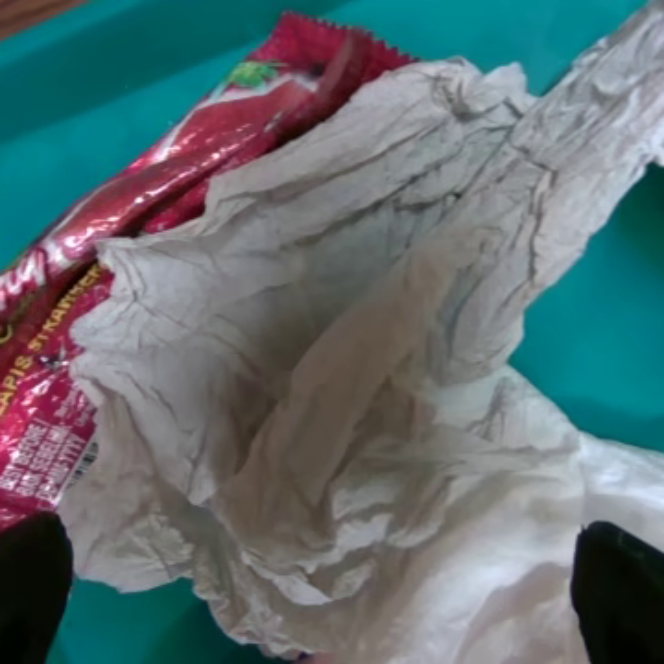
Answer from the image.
how far to strafe and how far to raise or lower to aim at the red-and-white wrapper at 11,351 Answer: left 0.06 m / up 0.02 m
